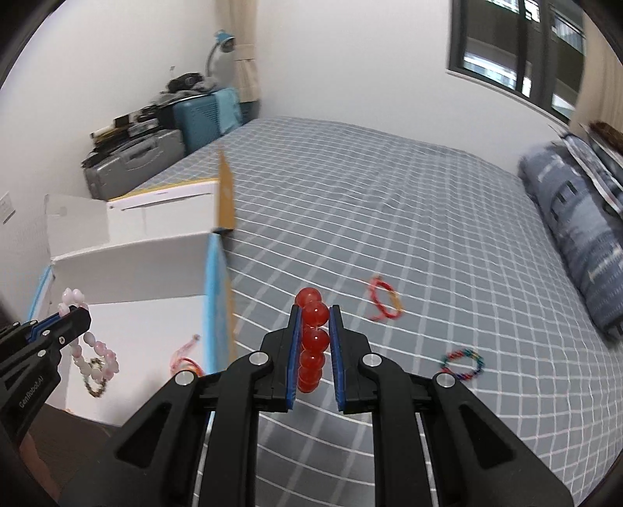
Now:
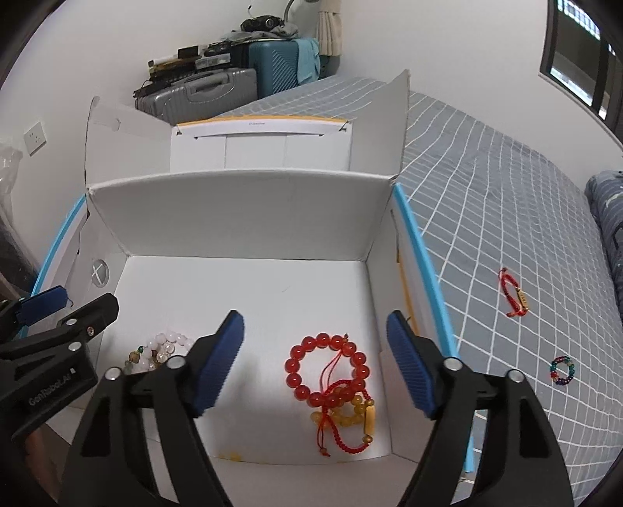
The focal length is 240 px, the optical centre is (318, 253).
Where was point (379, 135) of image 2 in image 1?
[222, 194]
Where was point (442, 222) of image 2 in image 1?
[313, 246]
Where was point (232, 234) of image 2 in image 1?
[137, 284]
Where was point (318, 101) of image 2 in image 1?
[233, 152]
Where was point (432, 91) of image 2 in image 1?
[344, 116]
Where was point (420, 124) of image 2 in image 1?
[326, 153]
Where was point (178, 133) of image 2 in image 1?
[111, 207]
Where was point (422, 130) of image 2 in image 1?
[327, 159]
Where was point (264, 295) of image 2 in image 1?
[161, 322]
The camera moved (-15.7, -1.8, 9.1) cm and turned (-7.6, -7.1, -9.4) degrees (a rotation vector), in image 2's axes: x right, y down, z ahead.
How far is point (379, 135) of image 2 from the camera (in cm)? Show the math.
Same point in image 1: (222, 194)
Lens distortion: too large to triangulate
Depth ~ 25.2 cm
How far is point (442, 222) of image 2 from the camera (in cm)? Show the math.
Same point in image 1: (313, 246)
Lens distortion: too large to triangulate
Depth ~ 37.0 cm
